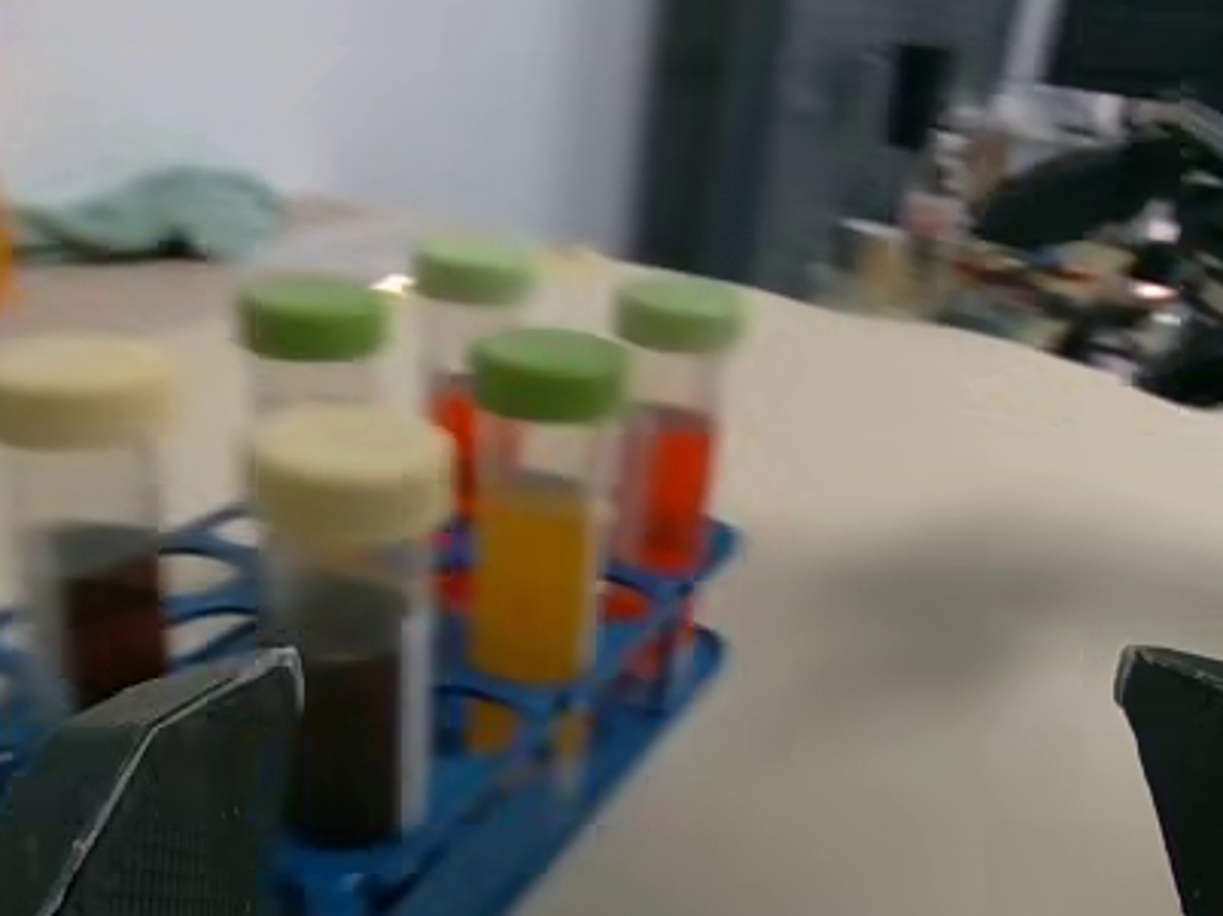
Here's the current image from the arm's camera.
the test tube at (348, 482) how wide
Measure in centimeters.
Approximately 3.1 cm.
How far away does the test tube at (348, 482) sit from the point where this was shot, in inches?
Approximately 8.3 in.
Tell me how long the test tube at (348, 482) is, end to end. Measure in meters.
Approximately 0.084 m.
